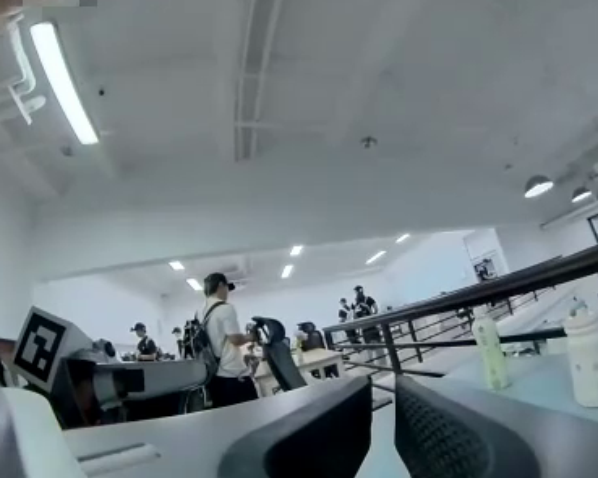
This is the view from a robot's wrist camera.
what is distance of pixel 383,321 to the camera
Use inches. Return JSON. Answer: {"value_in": 62.0}
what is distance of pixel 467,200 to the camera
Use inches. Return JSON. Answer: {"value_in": 164.2}
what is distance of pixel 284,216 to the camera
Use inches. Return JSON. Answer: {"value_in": 138.8}
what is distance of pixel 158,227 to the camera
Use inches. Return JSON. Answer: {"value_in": 125.2}
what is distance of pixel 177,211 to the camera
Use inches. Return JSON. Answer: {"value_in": 128.8}
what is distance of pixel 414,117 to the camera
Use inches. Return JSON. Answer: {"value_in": 125.5}
